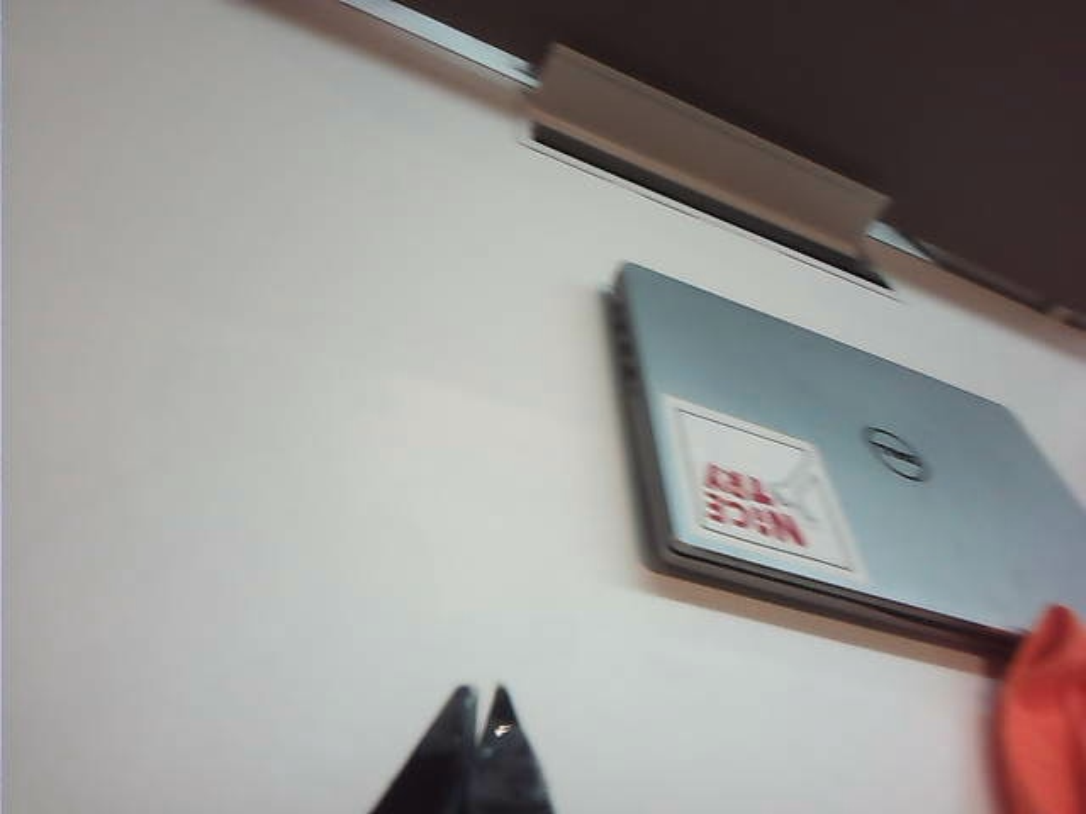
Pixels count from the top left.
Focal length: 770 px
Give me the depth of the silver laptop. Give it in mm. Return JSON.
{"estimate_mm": 376}
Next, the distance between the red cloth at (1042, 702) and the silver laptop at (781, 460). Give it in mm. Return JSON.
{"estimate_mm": 150}
